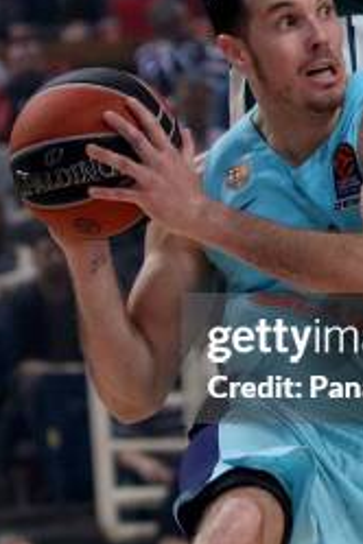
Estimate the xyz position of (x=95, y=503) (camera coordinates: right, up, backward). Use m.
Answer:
(-0.37, -1.00, -12.49)

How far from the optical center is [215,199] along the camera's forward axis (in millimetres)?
5532

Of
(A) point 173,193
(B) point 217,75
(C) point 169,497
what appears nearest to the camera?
(A) point 173,193

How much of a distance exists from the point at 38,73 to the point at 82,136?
27.9 feet

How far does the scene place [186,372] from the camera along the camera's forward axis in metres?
6.50

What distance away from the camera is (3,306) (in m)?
12.3

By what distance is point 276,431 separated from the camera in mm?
5600

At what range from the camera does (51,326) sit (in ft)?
40.5

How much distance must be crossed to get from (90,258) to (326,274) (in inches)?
21.2

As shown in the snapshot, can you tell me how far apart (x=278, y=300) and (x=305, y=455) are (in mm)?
319

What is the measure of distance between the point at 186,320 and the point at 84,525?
676 cm

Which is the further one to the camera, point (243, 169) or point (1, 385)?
point (1, 385)

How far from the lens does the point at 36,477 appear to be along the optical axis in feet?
41.6

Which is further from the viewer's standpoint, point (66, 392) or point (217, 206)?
point (66, 392)

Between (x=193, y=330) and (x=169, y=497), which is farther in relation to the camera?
(x=169, y=497)

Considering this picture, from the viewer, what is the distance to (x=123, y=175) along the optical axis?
5.38 m

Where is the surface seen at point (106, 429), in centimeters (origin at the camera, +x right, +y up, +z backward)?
(-32, -67, -1226)

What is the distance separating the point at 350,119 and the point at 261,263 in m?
0.41

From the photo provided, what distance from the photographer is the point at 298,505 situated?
548cm

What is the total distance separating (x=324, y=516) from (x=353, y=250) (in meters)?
0.53

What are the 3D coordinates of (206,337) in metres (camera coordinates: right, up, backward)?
(0.05, -0.13, -5.84)

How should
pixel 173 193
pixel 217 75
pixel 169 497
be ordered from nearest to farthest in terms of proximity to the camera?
pixel 173 193
pixel 169 497
pixel 217 75

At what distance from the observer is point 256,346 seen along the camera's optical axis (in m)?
5.68
